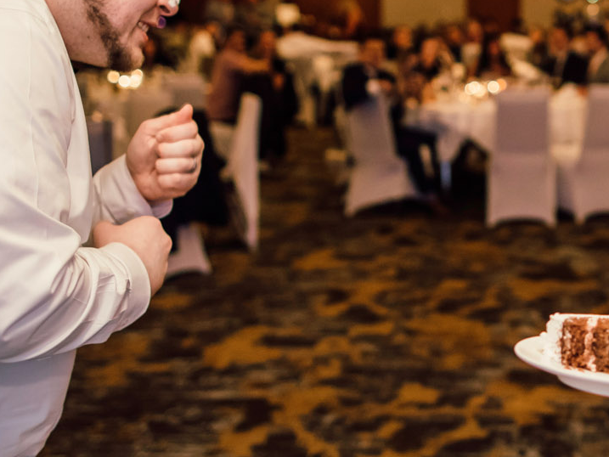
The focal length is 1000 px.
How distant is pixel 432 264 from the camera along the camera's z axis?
6.11m

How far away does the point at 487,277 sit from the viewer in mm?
5761

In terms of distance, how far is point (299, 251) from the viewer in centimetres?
664

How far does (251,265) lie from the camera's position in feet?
20.9

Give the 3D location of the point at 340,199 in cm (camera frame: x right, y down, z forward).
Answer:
(32, -24, 839)

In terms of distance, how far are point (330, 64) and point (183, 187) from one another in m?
12.1

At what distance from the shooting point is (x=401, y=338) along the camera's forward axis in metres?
4.83

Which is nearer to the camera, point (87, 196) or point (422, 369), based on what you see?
point (87, 196)

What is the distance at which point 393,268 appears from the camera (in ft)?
19.9

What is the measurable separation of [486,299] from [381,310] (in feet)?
1.89

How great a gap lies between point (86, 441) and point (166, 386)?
579mm

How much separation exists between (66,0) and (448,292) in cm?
437

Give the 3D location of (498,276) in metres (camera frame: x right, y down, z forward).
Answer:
(1.14, 0.28, 5.76)

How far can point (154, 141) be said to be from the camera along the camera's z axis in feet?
4.85

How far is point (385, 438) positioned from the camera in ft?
12.2

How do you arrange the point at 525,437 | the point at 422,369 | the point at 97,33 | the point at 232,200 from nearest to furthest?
1. the point at 97,33
2. the point at 525,437
3. the point at 422,369
4. the point at 232,200

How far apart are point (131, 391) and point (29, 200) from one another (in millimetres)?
3323

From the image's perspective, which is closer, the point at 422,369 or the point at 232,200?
the point at 422,369

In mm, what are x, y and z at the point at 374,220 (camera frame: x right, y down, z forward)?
(533, -60, 7470)

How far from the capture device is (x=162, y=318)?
17.5 feet

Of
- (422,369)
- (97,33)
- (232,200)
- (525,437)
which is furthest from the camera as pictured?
(232,200)

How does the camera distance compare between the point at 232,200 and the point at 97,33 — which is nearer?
the point at 97,33

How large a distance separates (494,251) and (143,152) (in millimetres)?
5083
